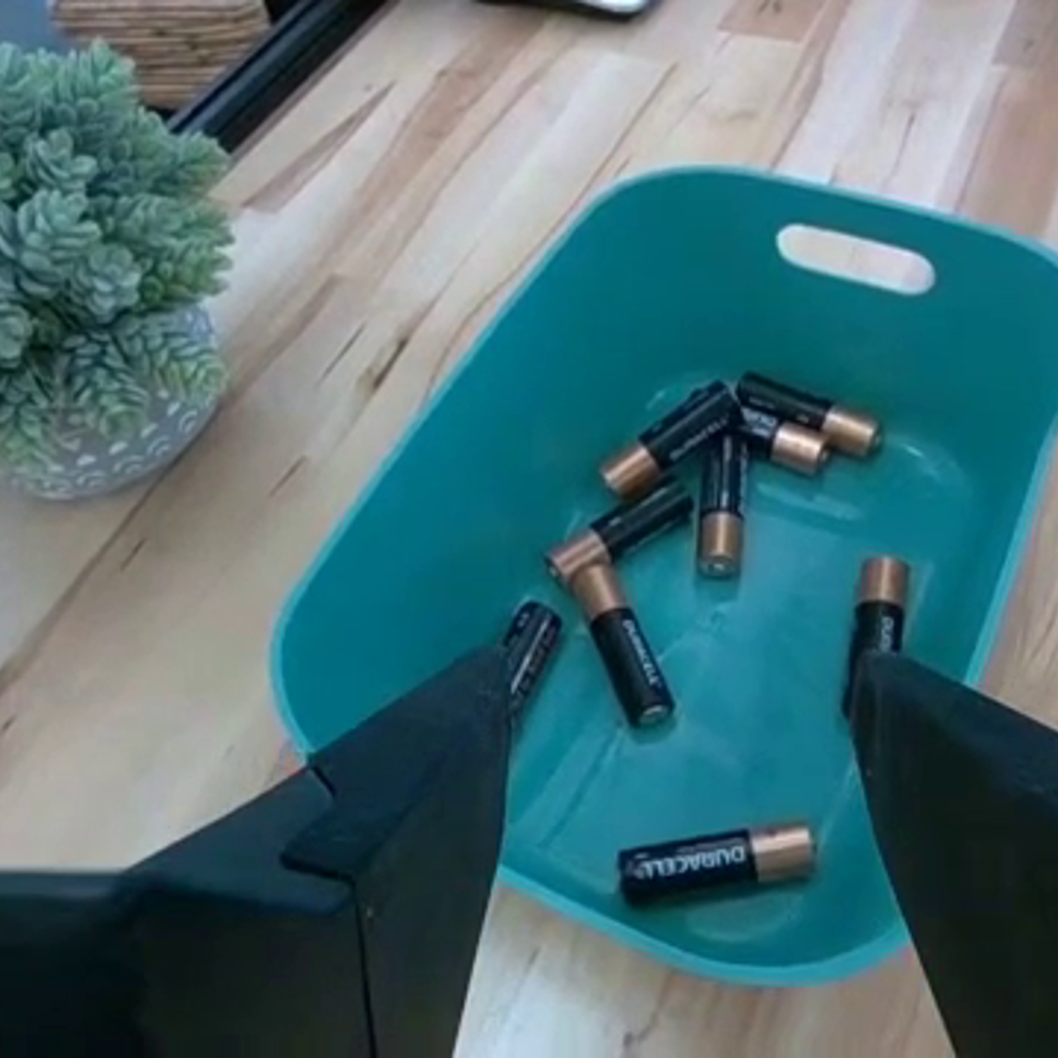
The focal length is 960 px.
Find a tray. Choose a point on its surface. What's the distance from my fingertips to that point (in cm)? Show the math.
Where the fingertips would meet: pixel (688, 705), depth ≈ 11.0 cm
Tray: pixel (530, 468), depth ≈ 28.5 cm
Forward = object depth - fingertip depth = 28.5 - 11.0 = 17.5 cm
Right of the fingertips ≈ -3.1 cm
Down from the fingertips ≈ -4.0 cm
Distance = sqrt(forward^2 + right^2 + down^2) = sqrt(17.5^2 + (-3.1)^2 + (-4.0)^2) = 18.2 cm
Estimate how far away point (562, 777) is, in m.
0.26
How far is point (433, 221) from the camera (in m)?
0.41
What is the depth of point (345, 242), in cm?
40.8
